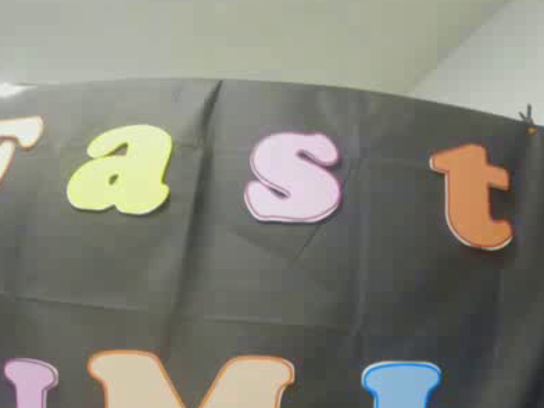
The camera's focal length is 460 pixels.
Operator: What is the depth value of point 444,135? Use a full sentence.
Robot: From where the picture was taken, point 444,135 is about 0.995 metres away.
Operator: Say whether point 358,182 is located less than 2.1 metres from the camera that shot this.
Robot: yes
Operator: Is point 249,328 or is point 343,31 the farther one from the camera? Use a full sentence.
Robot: From the camera's viewpoint, the farther of point 249,328 and point 343,31 is point 343,31.
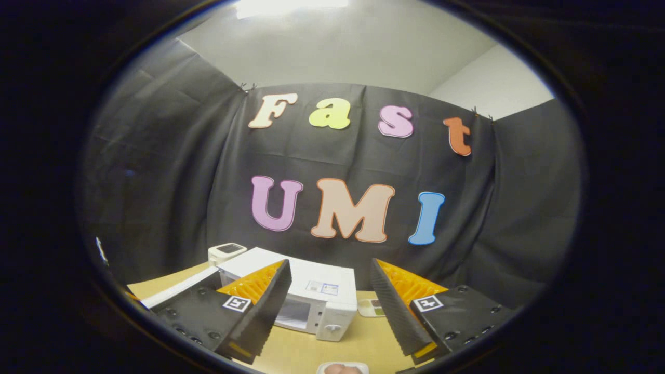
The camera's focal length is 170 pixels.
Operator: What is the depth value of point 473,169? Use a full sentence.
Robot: From where the picture was taken, point 473,169 is about 0.703 metres away.
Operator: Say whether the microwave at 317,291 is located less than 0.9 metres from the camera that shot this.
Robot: yes
